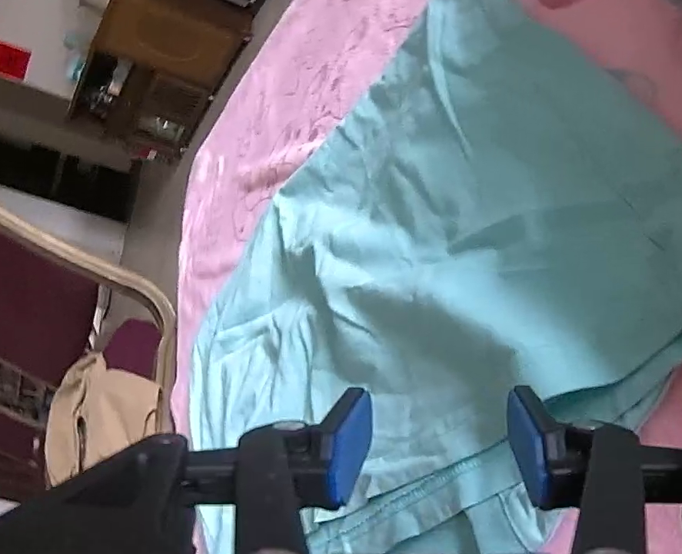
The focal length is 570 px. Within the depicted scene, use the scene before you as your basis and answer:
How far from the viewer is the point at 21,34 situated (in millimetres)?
2426

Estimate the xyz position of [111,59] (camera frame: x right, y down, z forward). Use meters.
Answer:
(-1.088, -0.970, 2.347)

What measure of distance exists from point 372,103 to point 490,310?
172 mm

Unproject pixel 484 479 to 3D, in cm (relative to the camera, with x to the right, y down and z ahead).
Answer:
(5.1, 7.5, 19.6)

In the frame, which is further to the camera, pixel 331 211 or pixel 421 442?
pixel 331 211

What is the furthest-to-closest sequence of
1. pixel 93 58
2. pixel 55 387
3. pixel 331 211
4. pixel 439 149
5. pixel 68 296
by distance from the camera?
pixel 93 58
pixel 55 387
pixel 68 296
pixel 331 211
pixel 439 149

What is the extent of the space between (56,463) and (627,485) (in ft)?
2.842

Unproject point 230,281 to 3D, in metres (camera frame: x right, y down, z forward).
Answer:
(-0.088, 0.004, 0.449)

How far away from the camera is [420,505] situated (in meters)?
0.224

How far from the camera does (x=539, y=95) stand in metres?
0.216

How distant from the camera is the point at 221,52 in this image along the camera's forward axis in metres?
2.330

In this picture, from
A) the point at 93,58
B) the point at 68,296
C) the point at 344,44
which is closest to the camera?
the point at 344,44

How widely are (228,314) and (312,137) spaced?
147 millimetres

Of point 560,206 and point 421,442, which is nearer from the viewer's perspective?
point 560,206

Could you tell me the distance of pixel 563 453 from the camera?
0.092 meters

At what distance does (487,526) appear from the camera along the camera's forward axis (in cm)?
18.8

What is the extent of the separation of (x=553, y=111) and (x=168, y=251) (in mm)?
2508

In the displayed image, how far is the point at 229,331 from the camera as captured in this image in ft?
1.365

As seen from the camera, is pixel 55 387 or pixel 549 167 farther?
pixel 55 387

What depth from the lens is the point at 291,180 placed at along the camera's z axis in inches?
15.47

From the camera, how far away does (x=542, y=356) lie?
180 millimetres

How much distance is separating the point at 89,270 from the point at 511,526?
2.070 ft

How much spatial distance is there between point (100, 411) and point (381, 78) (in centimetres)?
45.4
